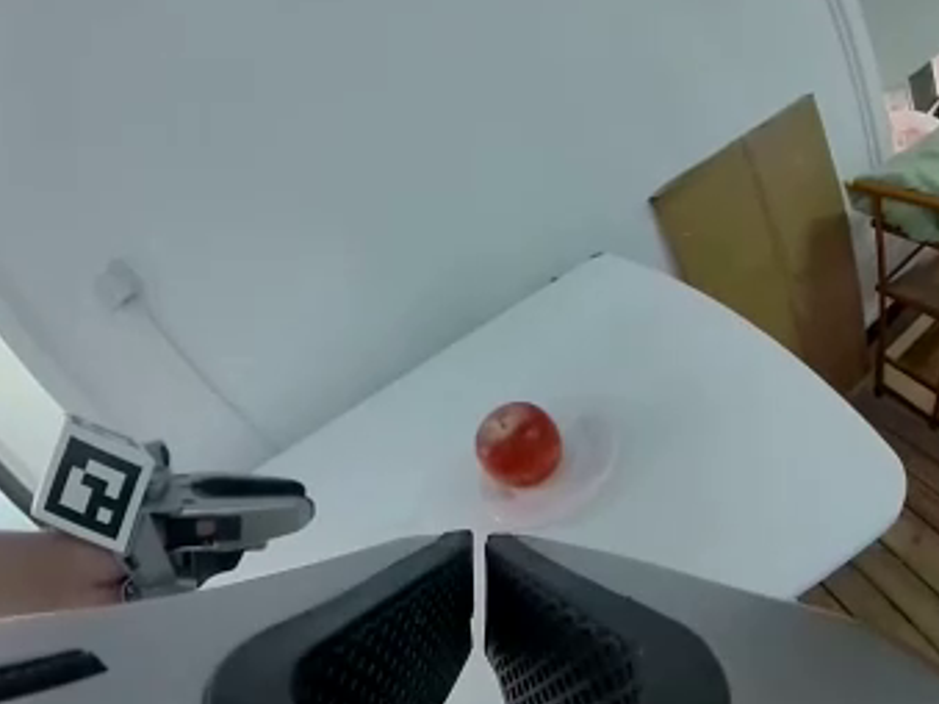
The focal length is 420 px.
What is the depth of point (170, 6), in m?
0.557
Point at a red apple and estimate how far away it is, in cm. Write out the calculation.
Position in the image: (516, 439)
Edges: (475, 444), (560, 444)
Apparent span = 560 - 475 = 85 px
True span ≈ 7.7 cm
Distance from the camera = focal length · true span / apparent span = 420 · 7.7 / 85 = 38.0 cm
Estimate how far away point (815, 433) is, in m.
0.260
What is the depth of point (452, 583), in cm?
9.4
